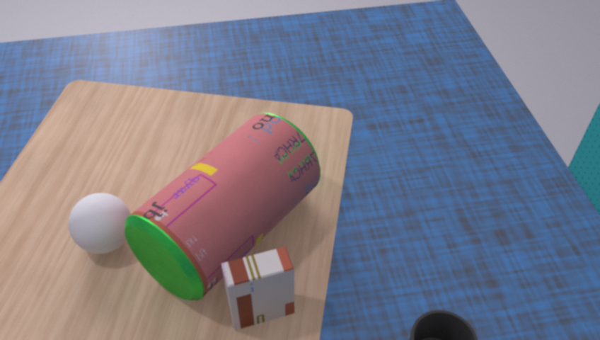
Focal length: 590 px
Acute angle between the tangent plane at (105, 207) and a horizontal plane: 23 degrees
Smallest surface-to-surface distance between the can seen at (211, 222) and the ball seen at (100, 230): 0.4 inches
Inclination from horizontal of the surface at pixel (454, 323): 89 degrees
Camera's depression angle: 47 degrees
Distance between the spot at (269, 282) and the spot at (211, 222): 1.9 inches
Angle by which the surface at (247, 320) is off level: 90 degrees
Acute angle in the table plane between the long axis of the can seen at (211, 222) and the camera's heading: 38 degrees
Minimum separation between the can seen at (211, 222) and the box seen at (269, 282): 0.2 inches
